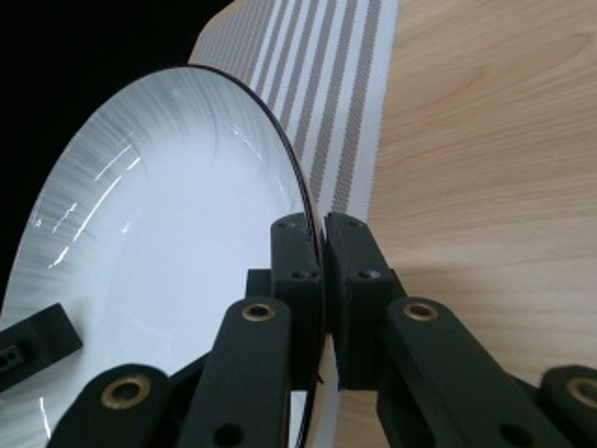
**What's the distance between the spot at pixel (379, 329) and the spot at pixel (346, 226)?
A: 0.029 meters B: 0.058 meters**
A

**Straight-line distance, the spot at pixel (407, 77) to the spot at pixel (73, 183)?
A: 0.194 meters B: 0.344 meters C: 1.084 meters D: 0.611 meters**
A

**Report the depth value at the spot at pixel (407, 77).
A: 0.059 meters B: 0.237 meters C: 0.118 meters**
B

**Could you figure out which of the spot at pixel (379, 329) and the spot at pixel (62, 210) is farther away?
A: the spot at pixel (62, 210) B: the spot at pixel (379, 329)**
A

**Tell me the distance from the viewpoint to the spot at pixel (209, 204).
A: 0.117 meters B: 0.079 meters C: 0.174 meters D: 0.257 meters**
C

